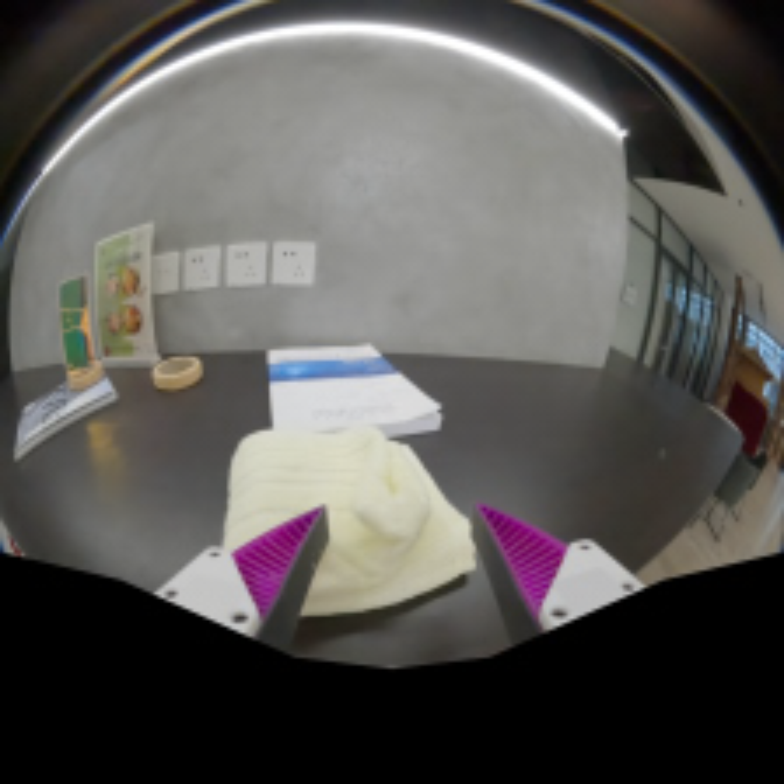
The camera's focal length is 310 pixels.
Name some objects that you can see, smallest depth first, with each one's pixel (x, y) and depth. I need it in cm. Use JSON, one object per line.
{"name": "pale yellow towel", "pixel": [393, 537], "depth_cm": 17.9}
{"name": "white blue paper booklet", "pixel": [330, 386], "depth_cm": 44.7}
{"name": "tape roll", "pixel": [176, 372], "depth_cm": 46.5}
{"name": "white wall socket", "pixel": [166, 267], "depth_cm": 47.7}
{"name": "white wall socket", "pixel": [201, 271], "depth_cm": 50.6}
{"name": "white wall socket", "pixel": [246, 264], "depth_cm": 52.8}
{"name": "white wall socket", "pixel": [292, 260], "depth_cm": 54.8}

